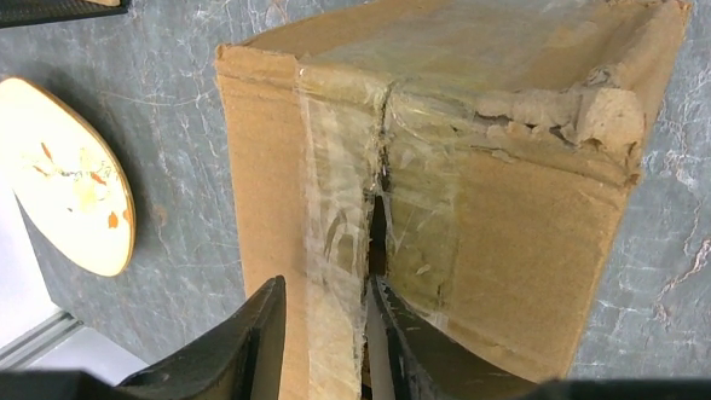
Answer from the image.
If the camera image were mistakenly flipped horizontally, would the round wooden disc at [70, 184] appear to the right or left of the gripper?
right
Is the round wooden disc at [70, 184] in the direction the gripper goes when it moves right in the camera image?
no
